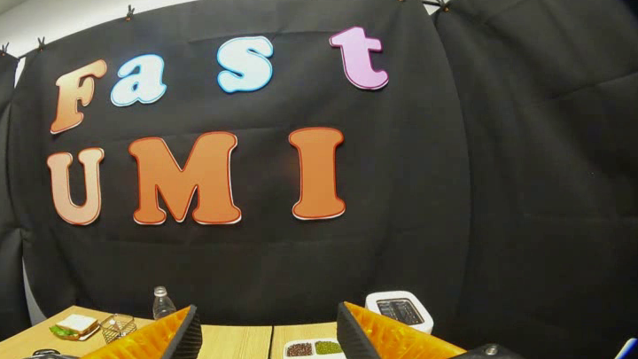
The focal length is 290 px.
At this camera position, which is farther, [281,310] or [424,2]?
[424,2]

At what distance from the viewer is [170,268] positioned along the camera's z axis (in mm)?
778

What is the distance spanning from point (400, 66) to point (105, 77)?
3.552 feet

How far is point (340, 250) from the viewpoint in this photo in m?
0.865

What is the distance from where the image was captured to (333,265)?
86.0 centimetres

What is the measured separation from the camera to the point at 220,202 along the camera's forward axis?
810mm

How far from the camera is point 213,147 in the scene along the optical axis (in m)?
0.814

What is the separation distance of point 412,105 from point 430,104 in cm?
7.4

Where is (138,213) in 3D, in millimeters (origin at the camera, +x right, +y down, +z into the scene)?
(-570, 124, 765)

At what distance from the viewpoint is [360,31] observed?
91.5 cm

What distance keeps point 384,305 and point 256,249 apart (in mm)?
432

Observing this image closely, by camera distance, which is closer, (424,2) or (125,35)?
(125,35)

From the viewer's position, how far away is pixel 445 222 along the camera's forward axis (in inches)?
35.44

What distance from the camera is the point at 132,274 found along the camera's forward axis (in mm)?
750

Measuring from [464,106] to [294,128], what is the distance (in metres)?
0.648

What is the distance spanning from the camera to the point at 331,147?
875 mm

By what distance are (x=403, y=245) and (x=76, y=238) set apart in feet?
3.778

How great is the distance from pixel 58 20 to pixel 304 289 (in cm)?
190.1

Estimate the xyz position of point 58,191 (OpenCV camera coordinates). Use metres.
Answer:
(-0.918, 0.043, 0.692)

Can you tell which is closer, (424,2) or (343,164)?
(343,164)

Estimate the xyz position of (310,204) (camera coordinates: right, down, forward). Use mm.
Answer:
(-24, 85, 857)
